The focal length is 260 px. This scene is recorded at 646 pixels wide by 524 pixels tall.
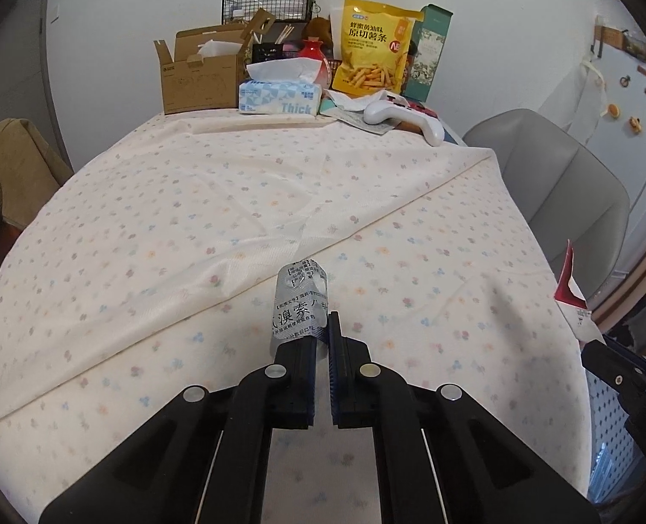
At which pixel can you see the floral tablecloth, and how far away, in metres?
(191, 220), 0.218 metres

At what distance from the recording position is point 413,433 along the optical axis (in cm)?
5.2

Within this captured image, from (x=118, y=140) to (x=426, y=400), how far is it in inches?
56.14

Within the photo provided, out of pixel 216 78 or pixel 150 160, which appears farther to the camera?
pixel 216 78

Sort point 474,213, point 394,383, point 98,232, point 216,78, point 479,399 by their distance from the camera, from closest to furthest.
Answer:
point 394,383 → point 479,399 → point 98,232 → point 474,213 → point 216,78

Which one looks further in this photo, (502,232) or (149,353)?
(502,232)

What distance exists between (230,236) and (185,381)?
4.82 inches

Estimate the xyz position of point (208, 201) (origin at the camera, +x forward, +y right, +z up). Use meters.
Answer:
(0.237, -0.113, 0.060)

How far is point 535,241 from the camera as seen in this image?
0.932ft

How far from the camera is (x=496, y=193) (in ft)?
1.141

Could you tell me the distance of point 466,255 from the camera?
0.236 m

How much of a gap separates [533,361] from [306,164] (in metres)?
0.307

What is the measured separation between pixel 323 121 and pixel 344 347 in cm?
38.9

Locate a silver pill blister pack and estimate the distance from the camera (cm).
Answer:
(300, 301), 11.5 cm

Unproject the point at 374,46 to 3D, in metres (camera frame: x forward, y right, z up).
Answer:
(0.490, 0.133, 0.544)

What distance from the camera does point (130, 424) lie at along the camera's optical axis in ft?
0.341

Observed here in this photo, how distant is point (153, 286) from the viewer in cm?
16.5

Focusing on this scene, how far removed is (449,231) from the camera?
257 millimetres

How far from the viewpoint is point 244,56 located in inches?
14.77
